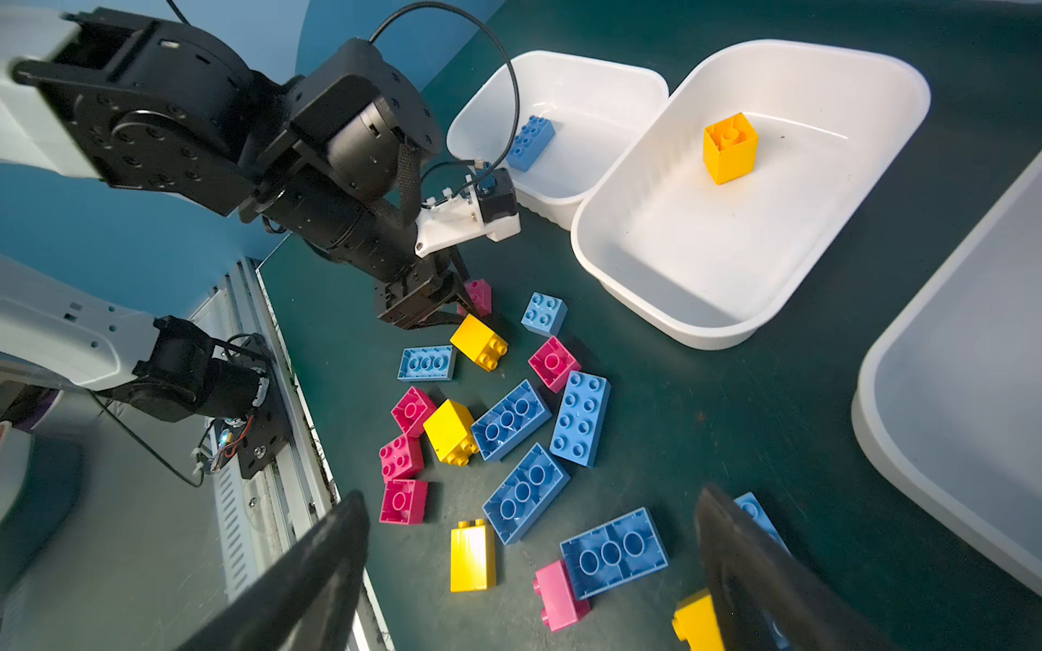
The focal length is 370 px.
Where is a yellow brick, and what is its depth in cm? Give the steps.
Pixel: (475, 340)
Edge pixels: (459, 327), (499, 358)
Size in the image = √((499 − 459)² + (358 − 327)²) = 51 px
Actual size ≈ 4.9 cm
Distance = focal length × actual size ÷ size in the image = 370 × 4.9 ÷ 51 = 35.5 cm
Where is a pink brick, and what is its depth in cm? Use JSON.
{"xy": [403, 507], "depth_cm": 31.3}
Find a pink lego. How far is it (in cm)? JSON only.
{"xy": [562, 611], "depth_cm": 22.8}
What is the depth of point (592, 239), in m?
0.323
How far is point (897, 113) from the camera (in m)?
0.259
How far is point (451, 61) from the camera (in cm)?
68.3
